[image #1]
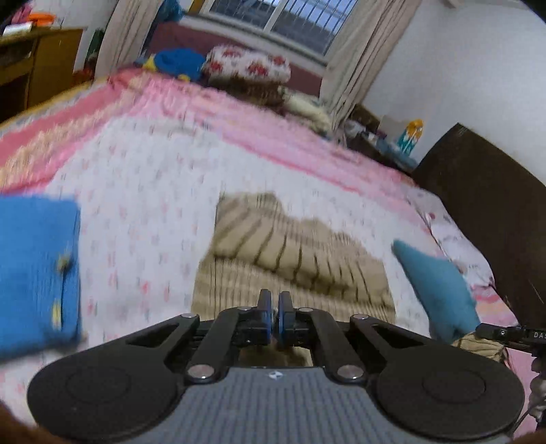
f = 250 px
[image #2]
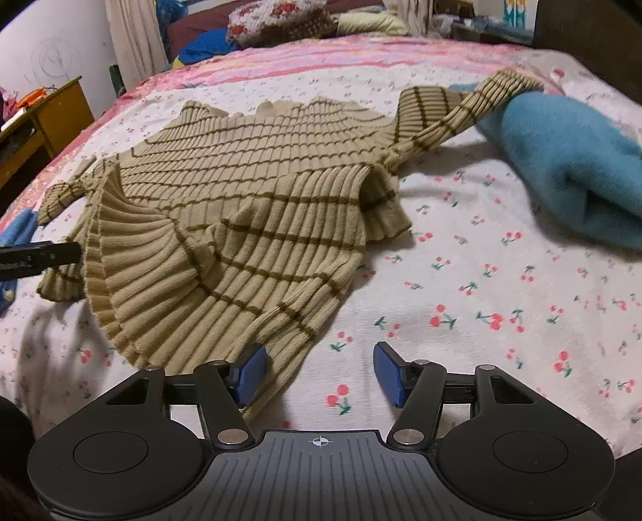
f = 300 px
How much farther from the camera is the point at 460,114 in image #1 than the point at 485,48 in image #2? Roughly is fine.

0.57 m

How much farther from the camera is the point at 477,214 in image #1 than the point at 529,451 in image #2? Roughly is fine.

1.04 m

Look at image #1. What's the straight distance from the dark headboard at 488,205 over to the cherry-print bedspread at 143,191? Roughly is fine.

1.55 m

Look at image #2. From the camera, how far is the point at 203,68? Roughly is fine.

0.80 m

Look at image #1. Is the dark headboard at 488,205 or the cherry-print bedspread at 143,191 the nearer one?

The cherry-print bedspread

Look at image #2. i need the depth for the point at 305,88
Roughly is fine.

0.46 m

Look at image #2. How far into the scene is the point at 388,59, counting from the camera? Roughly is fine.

0.58 m

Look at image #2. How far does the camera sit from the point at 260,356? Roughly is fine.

0.12 m

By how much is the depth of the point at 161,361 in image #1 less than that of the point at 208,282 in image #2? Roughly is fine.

0.14 m

